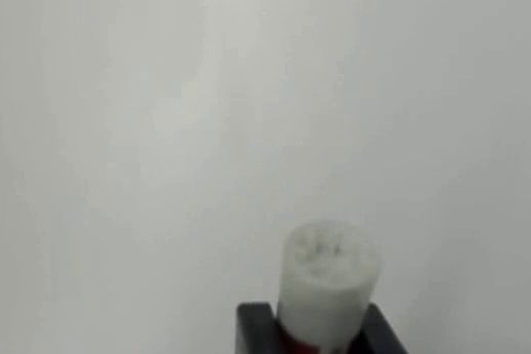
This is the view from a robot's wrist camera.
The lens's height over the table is 35.3 cm.
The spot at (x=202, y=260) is 0.0 cm above the table.
